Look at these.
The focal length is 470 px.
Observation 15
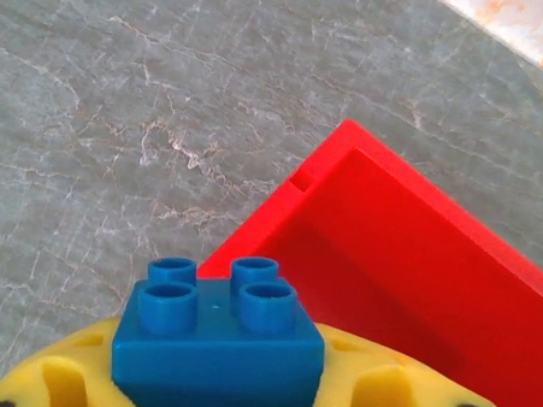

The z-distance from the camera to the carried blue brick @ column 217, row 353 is 6.9 cm.
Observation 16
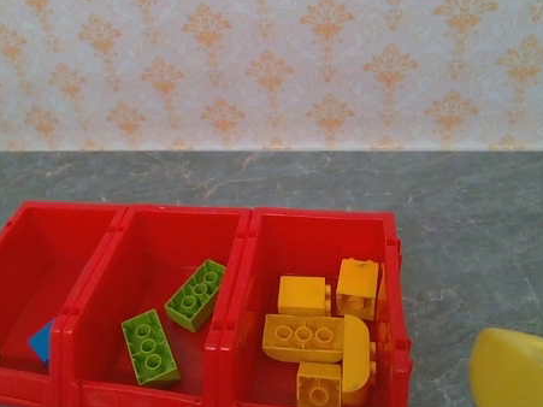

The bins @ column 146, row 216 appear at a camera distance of 43.7 cm.
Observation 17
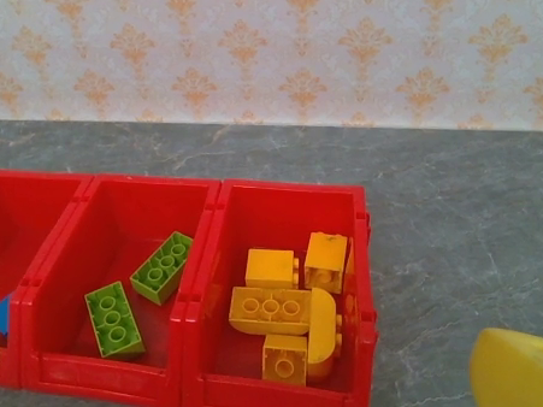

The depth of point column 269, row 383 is 31.5 cm.
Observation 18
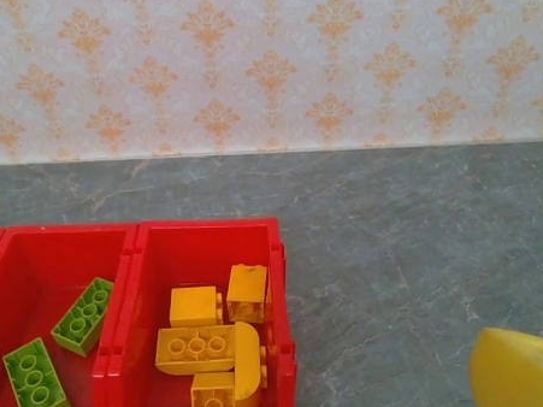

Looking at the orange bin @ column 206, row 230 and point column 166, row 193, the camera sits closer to the orange bin @ column 206, row 230.
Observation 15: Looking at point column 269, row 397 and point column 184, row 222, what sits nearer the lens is point column 269, row 397.
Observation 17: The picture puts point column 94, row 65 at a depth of 59.8 cm.
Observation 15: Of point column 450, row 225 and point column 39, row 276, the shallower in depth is point column 450, row 225.
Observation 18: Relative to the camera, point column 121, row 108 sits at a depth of 58.0 cm.
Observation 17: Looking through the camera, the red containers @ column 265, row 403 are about 31.3 cm away.
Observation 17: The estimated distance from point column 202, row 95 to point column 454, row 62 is 30.9 cm.
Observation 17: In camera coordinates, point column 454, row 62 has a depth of 54.7 cm.
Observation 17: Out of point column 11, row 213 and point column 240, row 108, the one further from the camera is point column 240, row 108.
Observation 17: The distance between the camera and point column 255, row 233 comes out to 42.4 cm.
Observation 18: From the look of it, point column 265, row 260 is 42.3 cm from the camera.
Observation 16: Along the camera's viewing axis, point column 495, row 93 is 55.5 cm out.
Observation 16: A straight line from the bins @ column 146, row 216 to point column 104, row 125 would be 29.0 cm long.
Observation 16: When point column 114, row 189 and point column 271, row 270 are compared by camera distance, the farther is point column 114, row 189.
